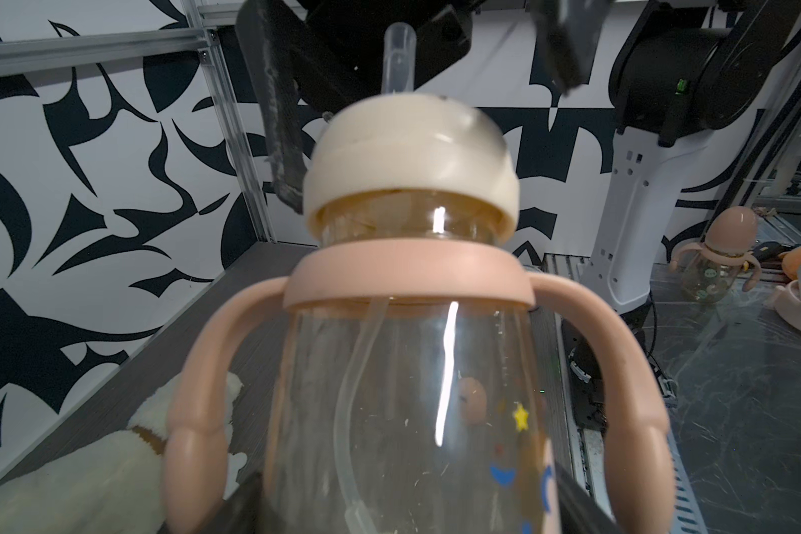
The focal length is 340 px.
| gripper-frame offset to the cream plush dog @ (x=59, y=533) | left: 29.2 cm; down: 21.4 cm; forward: 10.7 cm |
